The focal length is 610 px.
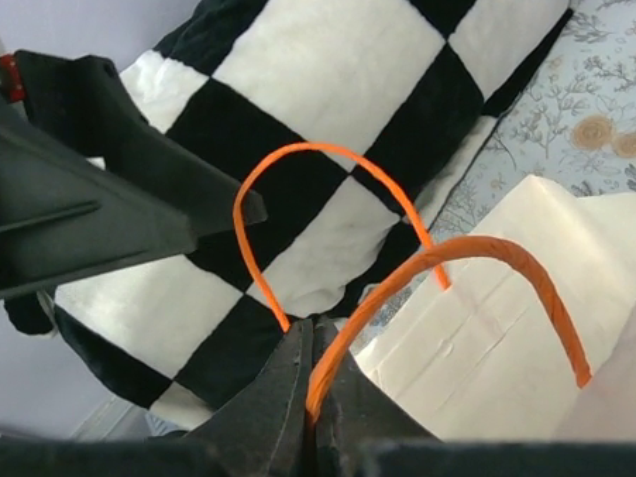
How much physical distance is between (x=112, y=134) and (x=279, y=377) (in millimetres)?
226

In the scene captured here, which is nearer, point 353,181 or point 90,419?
point 353,181

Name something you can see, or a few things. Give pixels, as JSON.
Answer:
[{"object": "orange handle", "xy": [480, 249]}]

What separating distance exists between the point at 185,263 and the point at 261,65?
191 millimetres

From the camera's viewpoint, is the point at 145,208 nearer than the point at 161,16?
Yes

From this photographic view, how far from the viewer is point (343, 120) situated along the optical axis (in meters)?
0.549

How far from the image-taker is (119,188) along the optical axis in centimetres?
20.9

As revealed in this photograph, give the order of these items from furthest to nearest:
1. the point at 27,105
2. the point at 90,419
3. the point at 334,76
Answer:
the point at 90,419
the point at 334,76
the point at 27,105

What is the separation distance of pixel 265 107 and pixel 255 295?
173 mm

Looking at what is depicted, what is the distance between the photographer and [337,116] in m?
0.547

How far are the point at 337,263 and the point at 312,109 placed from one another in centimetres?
15.1

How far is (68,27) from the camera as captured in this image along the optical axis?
0.608m

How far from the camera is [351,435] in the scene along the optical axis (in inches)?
3.06

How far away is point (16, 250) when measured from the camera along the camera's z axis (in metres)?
0.217

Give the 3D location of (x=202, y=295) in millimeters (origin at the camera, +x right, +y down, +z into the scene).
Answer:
(-109, 54, 576)

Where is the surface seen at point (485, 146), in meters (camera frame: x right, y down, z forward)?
(0.182, -0.100, 0.664)

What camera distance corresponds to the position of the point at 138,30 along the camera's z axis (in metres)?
0.639

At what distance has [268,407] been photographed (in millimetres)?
90
